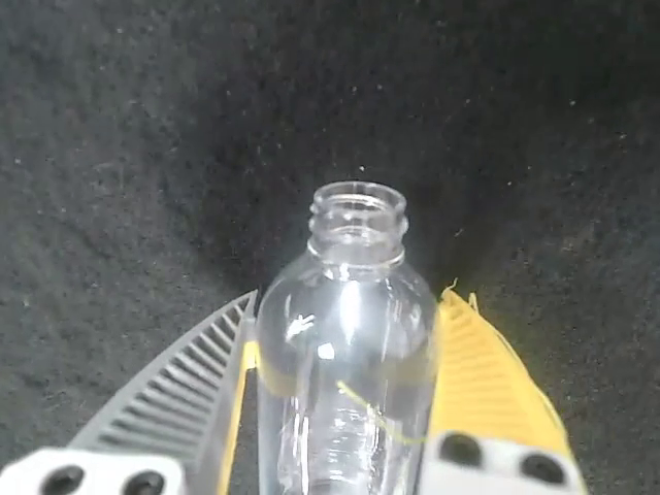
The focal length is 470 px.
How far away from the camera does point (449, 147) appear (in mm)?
109

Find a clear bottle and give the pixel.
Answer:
(345, 340)

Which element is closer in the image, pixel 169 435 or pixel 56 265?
pixel 169 435

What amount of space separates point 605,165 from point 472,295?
43 mm

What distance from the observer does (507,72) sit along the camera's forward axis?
0.10 m

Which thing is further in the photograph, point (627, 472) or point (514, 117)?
point (627, 472)

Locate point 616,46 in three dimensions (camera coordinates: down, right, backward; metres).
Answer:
(-0.041, 0.063, -0.098)

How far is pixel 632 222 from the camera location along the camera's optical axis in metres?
0.11

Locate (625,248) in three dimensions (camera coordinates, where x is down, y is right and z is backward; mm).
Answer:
(2, 76, -117)

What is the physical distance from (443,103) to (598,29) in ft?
0.11

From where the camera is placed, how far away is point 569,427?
14.1cm

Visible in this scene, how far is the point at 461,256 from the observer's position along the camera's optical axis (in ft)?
0.39

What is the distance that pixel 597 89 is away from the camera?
0.335 ft

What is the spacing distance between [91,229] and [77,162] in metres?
0.02

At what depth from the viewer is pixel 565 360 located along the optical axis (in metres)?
0.13

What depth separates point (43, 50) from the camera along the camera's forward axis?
4.03 inches
